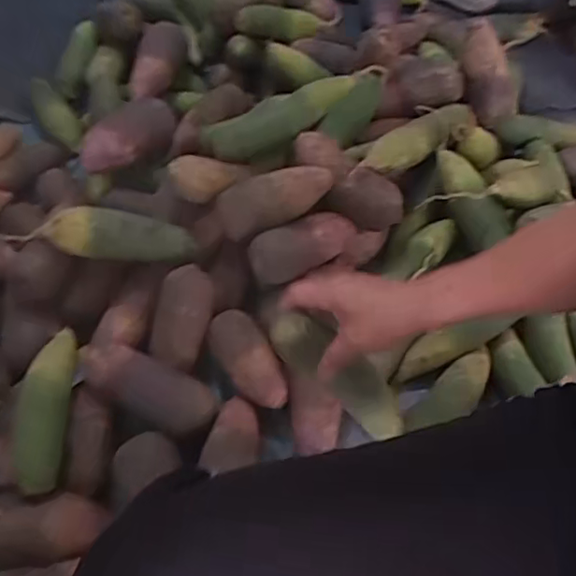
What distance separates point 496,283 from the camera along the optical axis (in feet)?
1.443

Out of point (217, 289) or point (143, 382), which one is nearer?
point (143, 382)

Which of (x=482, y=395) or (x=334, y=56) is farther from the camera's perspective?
(x=334, y=56)

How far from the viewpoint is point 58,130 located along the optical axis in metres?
0.995

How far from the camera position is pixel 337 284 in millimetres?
503

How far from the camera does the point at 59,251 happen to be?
2.439 ft

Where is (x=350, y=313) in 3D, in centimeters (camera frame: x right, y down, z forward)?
(5.2, 2.1, 48.8)

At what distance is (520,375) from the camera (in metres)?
0.758

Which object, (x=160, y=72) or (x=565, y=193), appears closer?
(x=565, y=193)

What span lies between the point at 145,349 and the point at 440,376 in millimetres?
372

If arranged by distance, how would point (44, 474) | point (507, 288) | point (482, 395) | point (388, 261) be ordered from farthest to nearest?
1. point (388, 261)
2. point (482, 395)
3. point (44, 474)
4. point (507, 288)

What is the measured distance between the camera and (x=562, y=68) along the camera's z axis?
3.676ft

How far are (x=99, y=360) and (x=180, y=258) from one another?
18.2cm

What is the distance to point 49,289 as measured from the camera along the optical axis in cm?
74.4

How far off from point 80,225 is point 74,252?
0.117ft

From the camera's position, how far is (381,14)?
1.226 meters

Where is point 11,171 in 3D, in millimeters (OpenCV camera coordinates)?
(-425, -179, 897)

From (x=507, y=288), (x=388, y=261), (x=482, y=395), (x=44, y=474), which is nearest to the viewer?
(x=507, y=288)

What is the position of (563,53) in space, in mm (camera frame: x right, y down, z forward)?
(526, -447, 1115)

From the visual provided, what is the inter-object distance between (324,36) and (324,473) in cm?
95.8

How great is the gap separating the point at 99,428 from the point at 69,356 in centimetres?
9.1

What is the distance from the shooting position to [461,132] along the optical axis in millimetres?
789

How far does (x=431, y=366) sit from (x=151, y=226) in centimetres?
40.5
